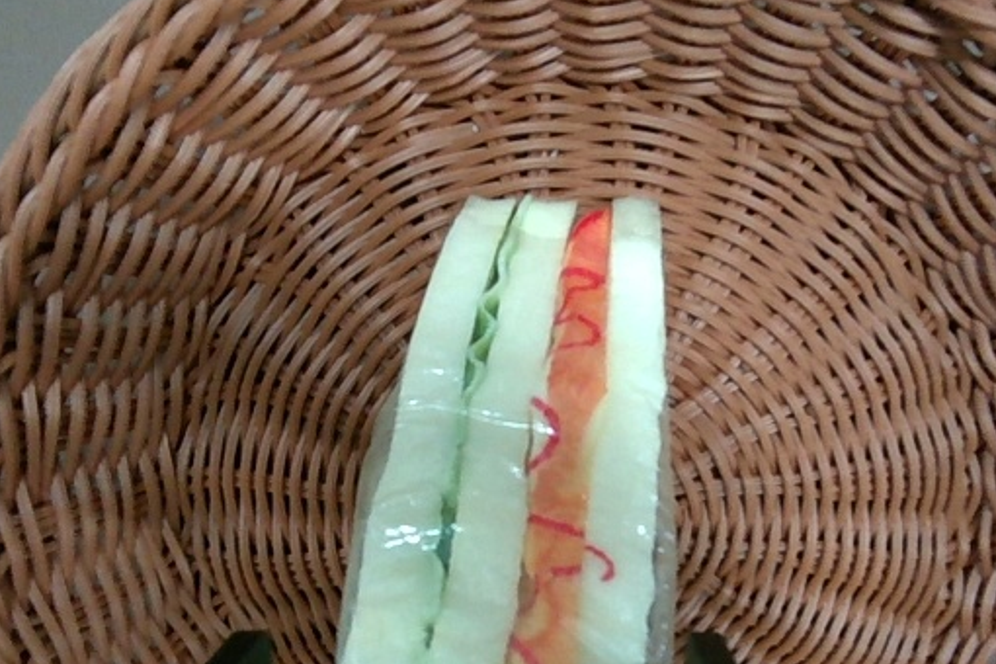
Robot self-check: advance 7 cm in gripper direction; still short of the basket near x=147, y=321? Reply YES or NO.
NO
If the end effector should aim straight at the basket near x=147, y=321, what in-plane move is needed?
Left by 8.6 cm and up by 6.9 cm
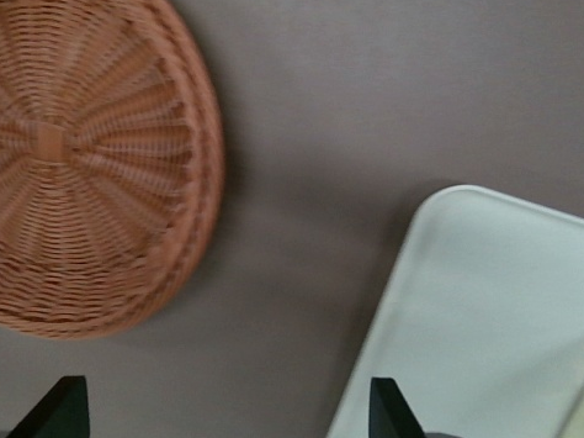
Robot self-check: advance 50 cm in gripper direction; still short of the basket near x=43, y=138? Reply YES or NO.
NO
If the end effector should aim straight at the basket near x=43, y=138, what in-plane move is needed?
Left by 16.3 cm and up by 8.7 cm
